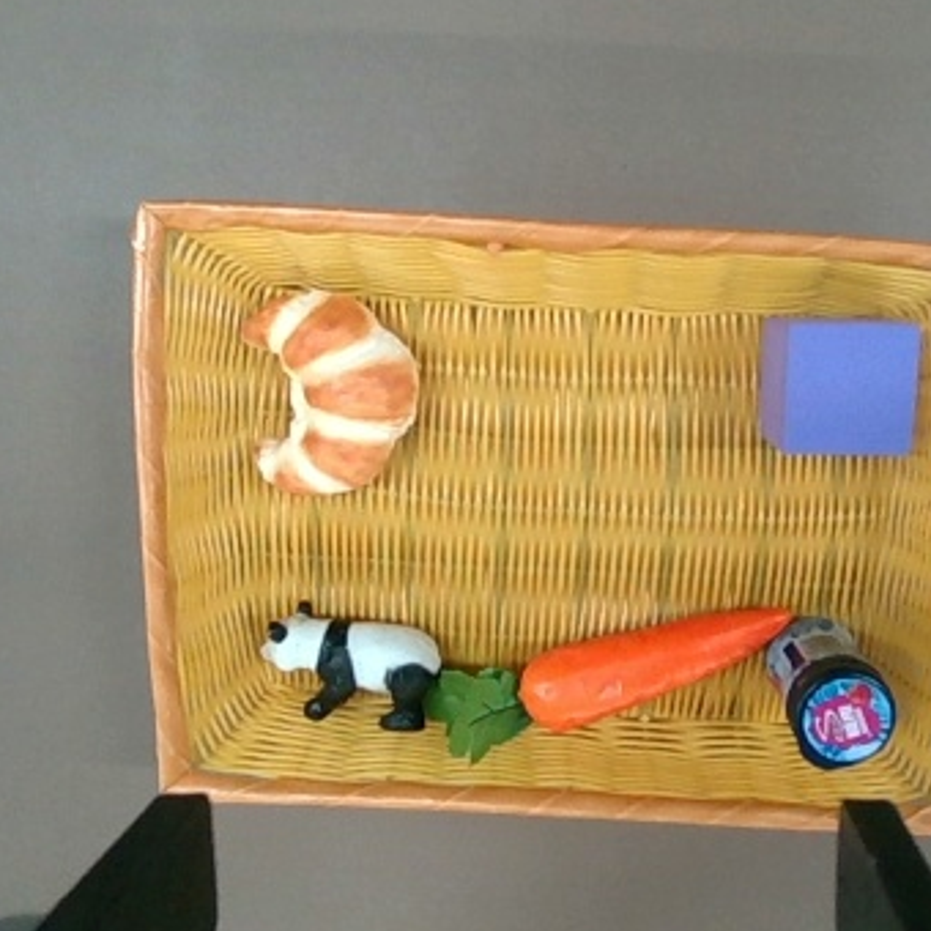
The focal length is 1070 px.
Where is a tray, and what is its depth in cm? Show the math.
Pixel: (587, 483)
Edge pixels: (544, 812), (573, 224)
Apparent size = sqrt((573 - 544)^2 + (812 - 224)^2) = 589 px
Actual size ≈ 27.8 cm
Depth = focal length * actual size / apparent size = 1070 * 27.8 / 589 = 50.5 cm
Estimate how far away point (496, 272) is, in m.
0.51
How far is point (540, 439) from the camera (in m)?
0.55
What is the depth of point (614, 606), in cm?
56.0
